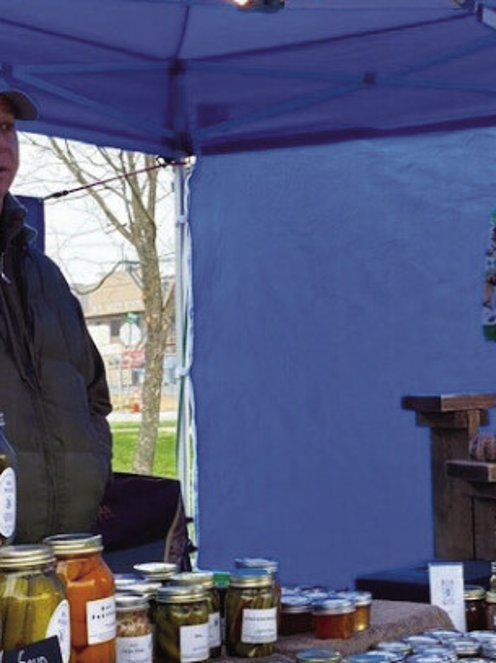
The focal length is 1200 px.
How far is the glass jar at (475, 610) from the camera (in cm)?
277.5
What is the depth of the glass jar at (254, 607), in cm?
204.7
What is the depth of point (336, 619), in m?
2.230
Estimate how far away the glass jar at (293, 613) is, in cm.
226.4
